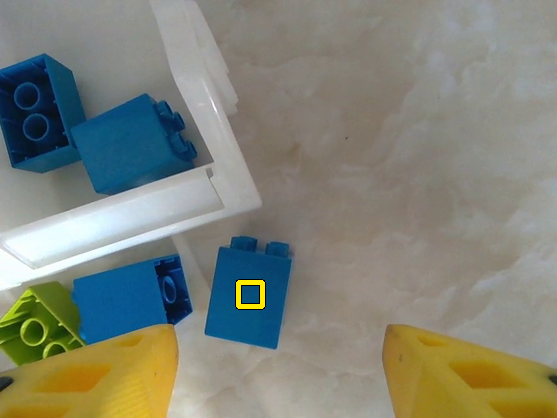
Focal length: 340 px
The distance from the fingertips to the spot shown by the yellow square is 5.2 centimetres.
